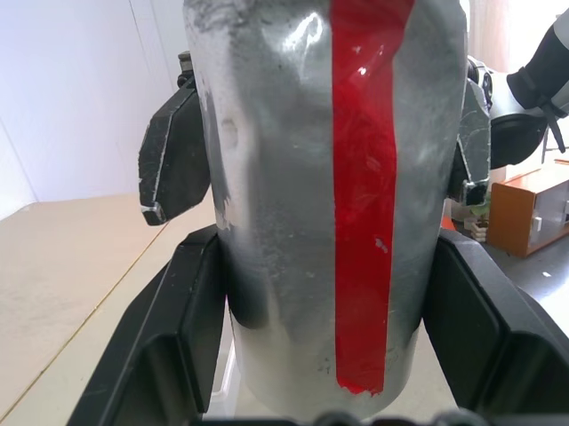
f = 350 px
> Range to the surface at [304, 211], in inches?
It's 2.4 in away.
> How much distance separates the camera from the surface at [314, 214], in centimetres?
About 6.2 cm from the camera.
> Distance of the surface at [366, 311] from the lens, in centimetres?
7.1 cm or so.
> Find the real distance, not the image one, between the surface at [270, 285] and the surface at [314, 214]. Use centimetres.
Best guess: 1.8 cm.
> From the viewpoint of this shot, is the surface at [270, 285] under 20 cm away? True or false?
true
